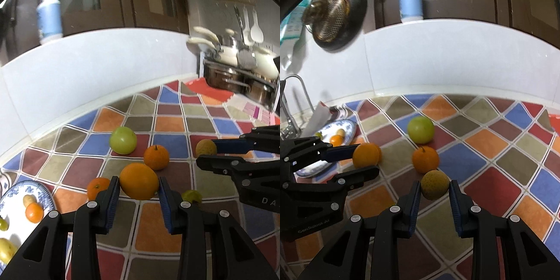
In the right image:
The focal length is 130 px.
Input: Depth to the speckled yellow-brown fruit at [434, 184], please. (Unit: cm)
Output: 10.3cm
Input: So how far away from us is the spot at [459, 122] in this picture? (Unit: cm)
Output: 29.3cm
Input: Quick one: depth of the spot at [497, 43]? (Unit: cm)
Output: 22.2cm
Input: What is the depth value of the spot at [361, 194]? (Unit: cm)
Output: 18.1cm
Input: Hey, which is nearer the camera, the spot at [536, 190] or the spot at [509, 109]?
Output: the spot at [536, 190]
